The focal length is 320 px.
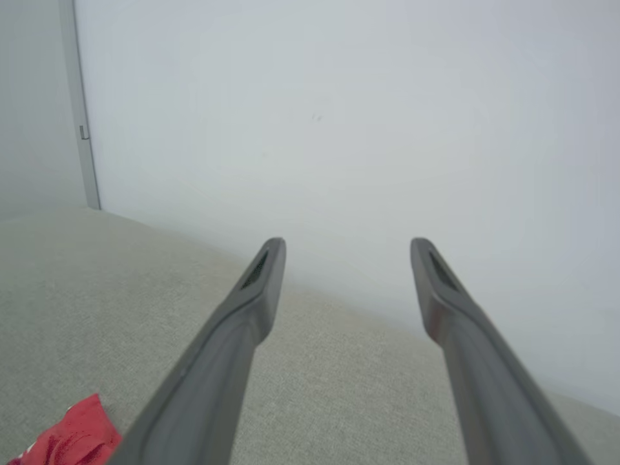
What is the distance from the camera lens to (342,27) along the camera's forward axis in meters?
0.502

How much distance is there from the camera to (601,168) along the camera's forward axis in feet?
1.274

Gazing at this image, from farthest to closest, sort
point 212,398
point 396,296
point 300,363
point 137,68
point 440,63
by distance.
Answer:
1. point 137,68
2. point 396,296
3. point 440,63
4. point 300,363
5. point 212,398

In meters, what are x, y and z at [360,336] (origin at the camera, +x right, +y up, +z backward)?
(0.069, -0.142, -0.431)

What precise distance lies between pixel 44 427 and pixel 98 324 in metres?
0.127

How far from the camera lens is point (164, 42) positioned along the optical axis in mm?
685

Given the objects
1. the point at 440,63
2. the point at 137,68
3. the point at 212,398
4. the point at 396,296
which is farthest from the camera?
the point at 137,68

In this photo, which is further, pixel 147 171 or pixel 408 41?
pixel 147 171

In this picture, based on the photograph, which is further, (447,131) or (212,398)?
(447,131)

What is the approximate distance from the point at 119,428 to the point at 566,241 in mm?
589

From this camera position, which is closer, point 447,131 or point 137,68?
point 447,131

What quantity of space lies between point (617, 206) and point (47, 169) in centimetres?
118.7

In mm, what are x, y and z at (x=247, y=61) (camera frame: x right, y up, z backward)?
(-116, 322, -605)

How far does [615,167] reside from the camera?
0.381m

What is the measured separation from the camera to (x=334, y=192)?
0.601m

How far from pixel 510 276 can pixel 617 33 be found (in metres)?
0.360

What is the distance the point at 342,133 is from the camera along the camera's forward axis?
55.8cm

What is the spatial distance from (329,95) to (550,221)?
41.2 centimetres

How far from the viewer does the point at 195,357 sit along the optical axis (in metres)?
0.068

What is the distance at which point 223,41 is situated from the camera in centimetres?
61.7

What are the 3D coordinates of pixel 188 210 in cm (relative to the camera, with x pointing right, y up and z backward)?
(-29.7, 5.3, -81.3)

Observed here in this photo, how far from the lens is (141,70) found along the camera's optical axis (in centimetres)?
74.1

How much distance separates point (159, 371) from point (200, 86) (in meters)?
0.566
